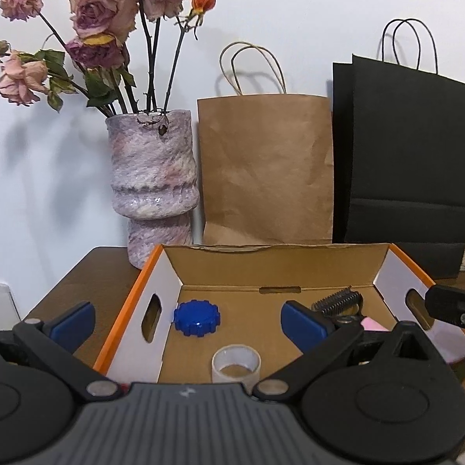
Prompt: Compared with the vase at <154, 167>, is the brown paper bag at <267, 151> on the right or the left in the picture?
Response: right

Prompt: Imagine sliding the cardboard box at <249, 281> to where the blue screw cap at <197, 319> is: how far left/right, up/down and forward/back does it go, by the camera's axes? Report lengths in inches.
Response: 2.9 inches left, 1.1 inches down, 2.8 inches back

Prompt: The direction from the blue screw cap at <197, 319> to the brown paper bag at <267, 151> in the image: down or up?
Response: up

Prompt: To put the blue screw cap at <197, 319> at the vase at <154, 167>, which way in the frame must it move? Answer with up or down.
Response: up

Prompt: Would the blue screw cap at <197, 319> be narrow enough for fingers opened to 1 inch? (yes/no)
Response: no

